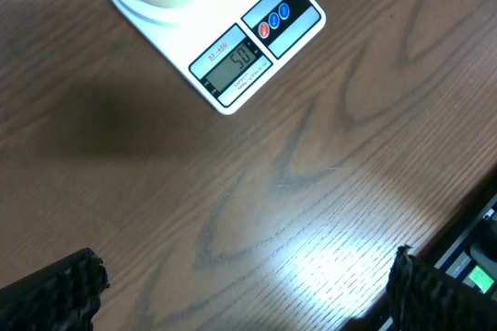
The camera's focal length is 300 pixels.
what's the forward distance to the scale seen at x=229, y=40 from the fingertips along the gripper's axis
0.250 metres ahead.

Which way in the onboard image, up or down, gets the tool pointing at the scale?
Shift up, then it points at the scale.

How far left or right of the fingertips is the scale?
Roughly 0.019 metres to the left for the scale.

